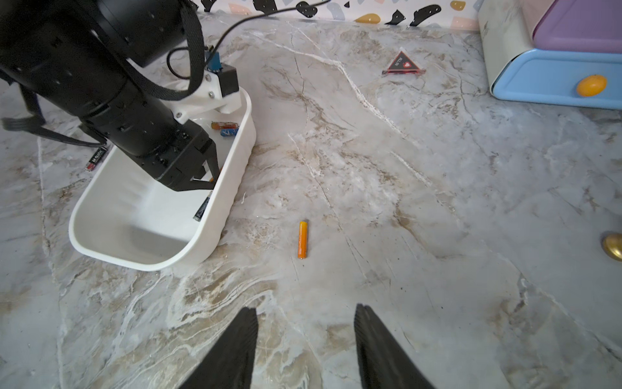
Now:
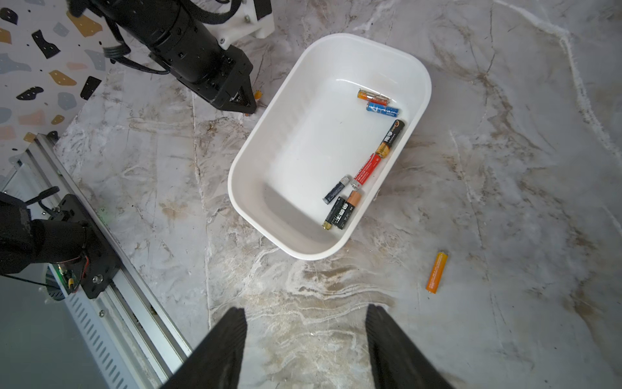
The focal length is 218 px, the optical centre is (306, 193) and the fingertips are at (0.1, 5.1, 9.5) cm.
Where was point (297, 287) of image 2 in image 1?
[180, 318]
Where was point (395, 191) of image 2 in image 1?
[258, 189]
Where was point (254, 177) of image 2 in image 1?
[114, 222]
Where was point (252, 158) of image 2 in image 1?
[104, 198]
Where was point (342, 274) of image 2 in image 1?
[225, 281]
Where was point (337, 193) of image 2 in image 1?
[205, 206]
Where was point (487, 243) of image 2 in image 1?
[333, 202]
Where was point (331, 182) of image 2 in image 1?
[200, 201]
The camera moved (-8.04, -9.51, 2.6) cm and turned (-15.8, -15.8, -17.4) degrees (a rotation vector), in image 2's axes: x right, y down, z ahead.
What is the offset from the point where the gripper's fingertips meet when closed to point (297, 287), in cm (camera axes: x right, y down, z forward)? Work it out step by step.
In image 1: (180, 318)
Lens distortion: small
Corrected for the turn = (180, 318) rotated by (15.8, 15.8, 17.4) degrees = (240, 213)
Disparity in y = 213 − 287 = -74 px
Pixels from centre = 213 − 193 = 20 px
Depth = (focal length × move down − pixels from centre × move ahead) ÷ disparity = (218 × (-9.51) − 20 × 2.6) ÷ (-74) = (-2073.18 − 52) ÷ (-74) = -2125.18 ÷ (-74) = 28.7 cm
Right of the camera ≈ -1.1 cm
Down from the camera ≈ 11.5 cm
Offset = (right, down, depth) − fingertips = (-1.1, 11.5, 28.7) − (0.1, 5.1, 9.5) = (-1.2, 6.4, 19.2) cm
Between the fingers? no
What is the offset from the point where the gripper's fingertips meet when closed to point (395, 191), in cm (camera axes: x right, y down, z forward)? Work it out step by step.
In image 1: (258, 189)
Lens distortion: small
Corrected for the turn = (258, 189) rotated by (15.8, 15.8, 17.4) degrees = (330, 123)
Disparity in y = 123 − 191 = -68 px
Pixels from centre = 123 − 193 = -70 px
Depth = (focal length × move down − pixels from centre × move ahead) ÷ disparity = (218 × (-9.51) − (-70) × 2.6) ÷ (-68) = (-2073.18 − (-182)) ÷ (-68) = -1891.18 ÷ (-68) = 27.8 cm
Right of the camera = (x − centre x) × depth ÷ focal length = (395 − 306) × 27.8 ÷ 218 = 11.3 cm
Down from the camera = (y − centre y) × depth ÷ focal length = (191 − 193) × 27.8 ÷ 218 = -0.3 cm
Offset = (right, down, depth) − fingertips = (11.3, -0.3, 27.8) − (0.1, 5.1, 9.5) = (11.2, -5.4, 18.3) cm
Between the fingers? no
